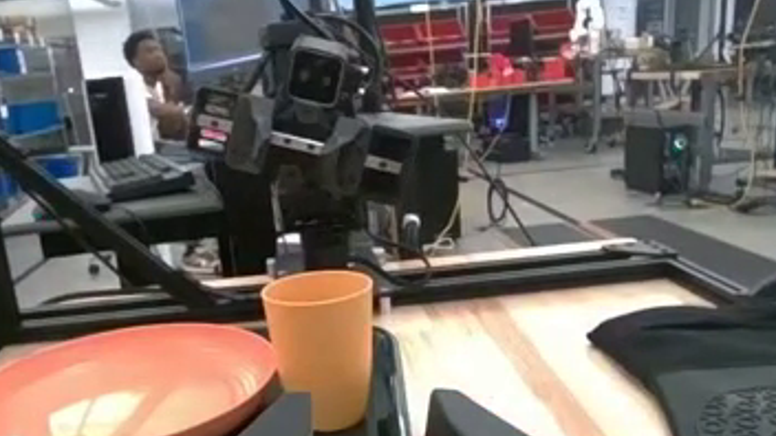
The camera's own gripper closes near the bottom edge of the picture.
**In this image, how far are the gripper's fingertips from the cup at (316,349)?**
The cup at (316,349) is 38 centimetres away.

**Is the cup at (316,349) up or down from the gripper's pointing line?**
It's down.

